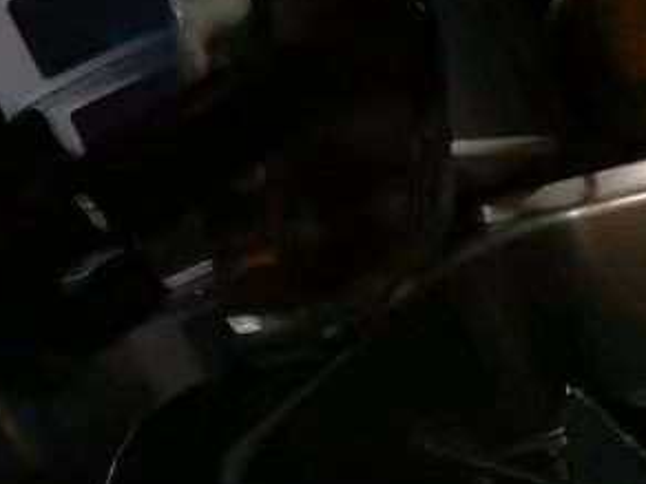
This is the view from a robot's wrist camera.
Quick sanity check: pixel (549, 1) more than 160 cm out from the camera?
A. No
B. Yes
A
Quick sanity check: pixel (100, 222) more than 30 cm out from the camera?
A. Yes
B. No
B
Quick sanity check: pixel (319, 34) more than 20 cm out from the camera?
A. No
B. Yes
B
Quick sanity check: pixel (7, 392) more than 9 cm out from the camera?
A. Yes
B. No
A
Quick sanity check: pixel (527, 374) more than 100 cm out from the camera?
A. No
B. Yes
A
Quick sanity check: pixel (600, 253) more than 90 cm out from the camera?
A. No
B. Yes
A
